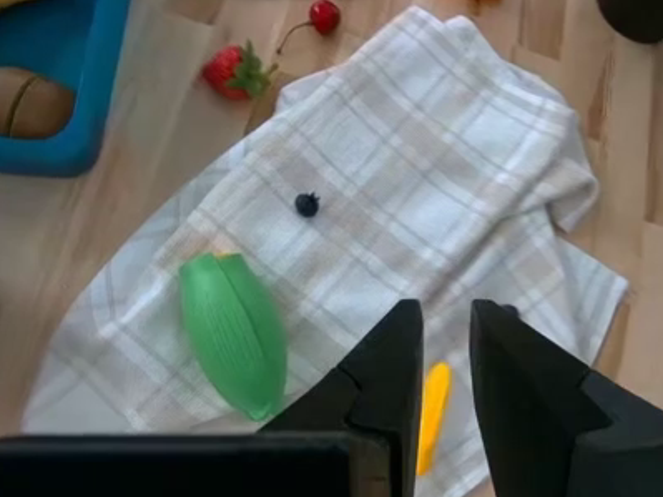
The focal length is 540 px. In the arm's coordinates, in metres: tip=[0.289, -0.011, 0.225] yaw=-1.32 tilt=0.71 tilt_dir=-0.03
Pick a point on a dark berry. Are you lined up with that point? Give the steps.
Dark berry: at (306, 203)
Going straight down, the gripper lands at: (332, 389)
Error right in the picture: about -0.023 m
Error up in the picture: about 0.107 m
Picture right, in the arm's axes = (cos(yaw), sin(yaw)) = (cos(-1.32), sin(-1.32)) = (0.248, -0.969)
Picture up, in the arm's axes = (-sin(yaw), cos(yaw)) = (0.969, 0.248)
Move = error right * picture right + error up * picture up = -0.023 * (0.248, -0.969) + 0.107 * (0.969, 0.248) = (0.098, 0.049) m
Goal = tip + move = (0.289, -0.011) + (0.098, 0.049) = (0.387, 0.038) m
Length of the move = sqrt(0.098^2 + 0.049^2) = 0.110 m
Lined up (within 0.02 m)? 0.110 >= 0.02, so no
